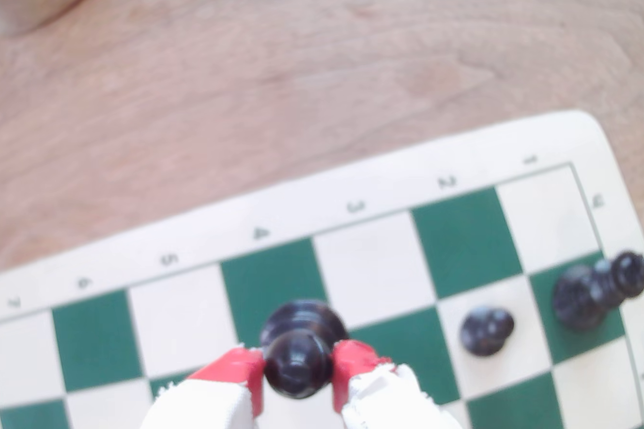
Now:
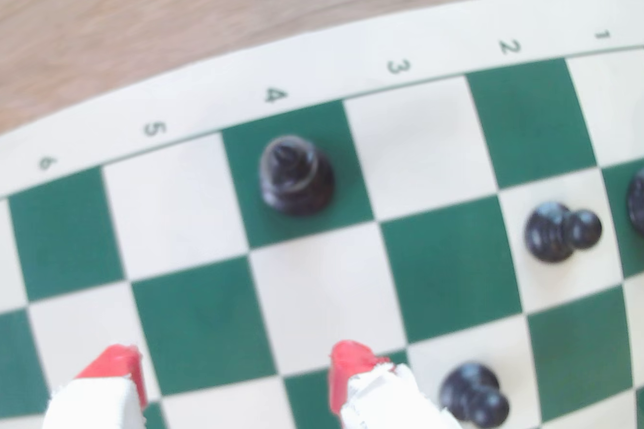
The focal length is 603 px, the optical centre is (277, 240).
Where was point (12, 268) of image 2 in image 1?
[54, 364]
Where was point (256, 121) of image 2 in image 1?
[246, 255]
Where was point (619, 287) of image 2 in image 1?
[548, 372]
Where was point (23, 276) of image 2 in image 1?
[62, 372]
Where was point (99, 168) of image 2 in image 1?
[125, 289]
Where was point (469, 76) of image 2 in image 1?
[412, 210]
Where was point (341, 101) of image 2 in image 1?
[311, 237]
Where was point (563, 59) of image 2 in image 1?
[494, 186]
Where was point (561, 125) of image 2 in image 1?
[492, 243]
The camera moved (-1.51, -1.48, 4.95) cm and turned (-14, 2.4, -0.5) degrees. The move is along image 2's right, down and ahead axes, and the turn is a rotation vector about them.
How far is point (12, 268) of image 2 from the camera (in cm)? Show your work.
In image 1: (54, 364)
Lens distortion: too large to triangulate
Depth ≈ 17.9 cm
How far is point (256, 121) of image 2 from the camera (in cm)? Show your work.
In image 1: (246, 255)
Lens distortion: small
With the camera's turn undone = (246, 255) rotated by (14, -2.4, 0.5) degrees = (220, 105)
Disparity in x = 220 - 256 = -36 px
Pixels from centre = 220 - 277 = -57 px
Depth = (focal length × move right - pixels from centre × move ahead) / disparity = (603 × (-1.51) - (-57) × 4.95) / (-36) = (-910.53 - (-282.15)) / (-36) = -628.38 / (-36) = 17.5 cm
